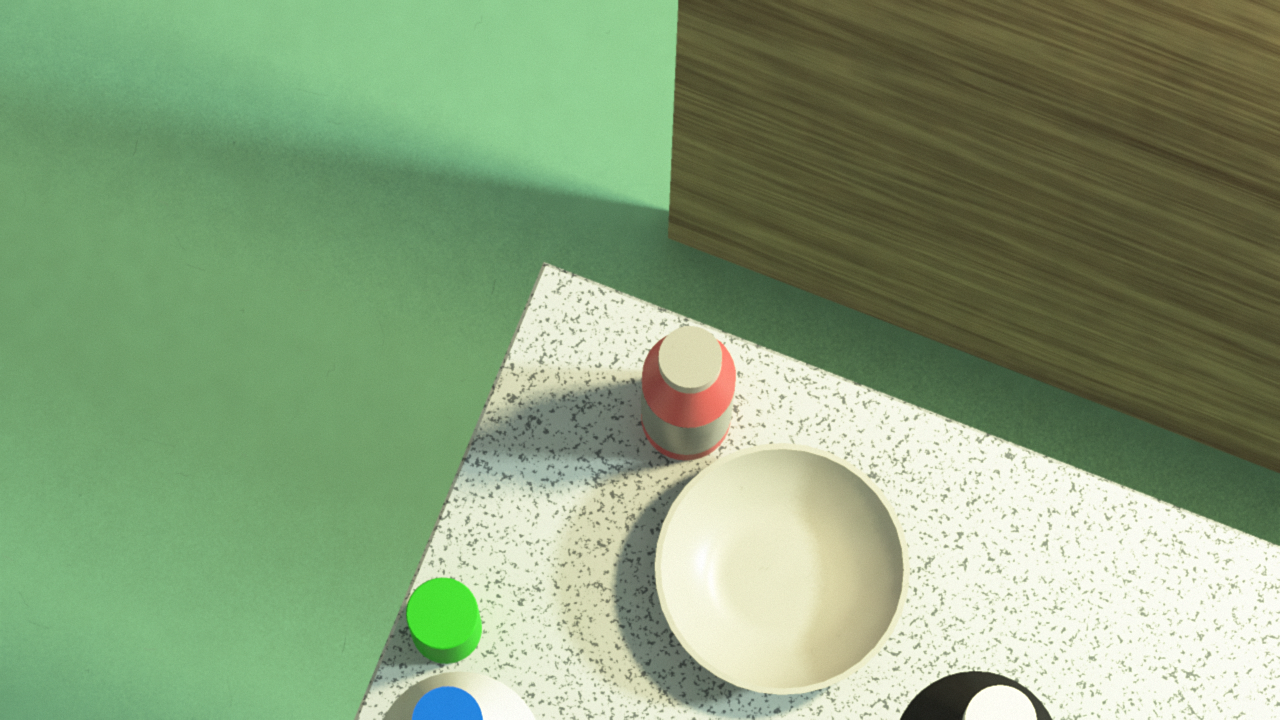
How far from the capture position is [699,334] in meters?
1.855

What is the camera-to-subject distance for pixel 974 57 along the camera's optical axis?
7.058 ft

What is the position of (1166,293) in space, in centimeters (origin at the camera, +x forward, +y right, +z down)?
(243.9, 32.7, -4.1)

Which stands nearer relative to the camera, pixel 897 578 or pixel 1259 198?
pixel 897 578

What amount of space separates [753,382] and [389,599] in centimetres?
79.1

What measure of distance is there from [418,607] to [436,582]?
0.049ft

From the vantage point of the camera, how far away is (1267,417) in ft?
8.608

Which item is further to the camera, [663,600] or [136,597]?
[136,597]

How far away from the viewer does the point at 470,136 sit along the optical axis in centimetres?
280.4

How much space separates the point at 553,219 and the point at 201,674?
406 mm

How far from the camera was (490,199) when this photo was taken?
2793 mm

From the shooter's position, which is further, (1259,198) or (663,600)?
(1259,198)

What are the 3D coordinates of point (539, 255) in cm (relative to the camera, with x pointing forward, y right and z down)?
(278.4, -7.1, -7.4)

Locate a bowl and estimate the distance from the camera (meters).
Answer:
[782,568], 1.964 meters

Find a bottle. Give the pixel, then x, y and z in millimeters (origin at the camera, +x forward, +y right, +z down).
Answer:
[687, 393], at (1867, 23, 16)

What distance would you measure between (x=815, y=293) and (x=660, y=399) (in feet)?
2.964

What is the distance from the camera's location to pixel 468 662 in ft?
6.422

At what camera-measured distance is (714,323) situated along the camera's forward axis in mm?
2774

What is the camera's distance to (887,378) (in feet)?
9.074
